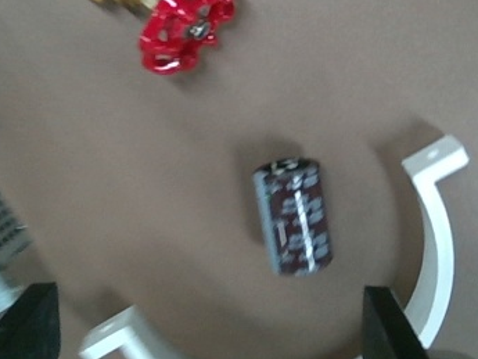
Swiping on a touchscreen showing this image from the white clamp straight over to the red-handled valve, would the swipe go right or left?
left
From the camera's view, which side of the white clamp should I push, right or left, to slide it toward the red-handled valve?
right
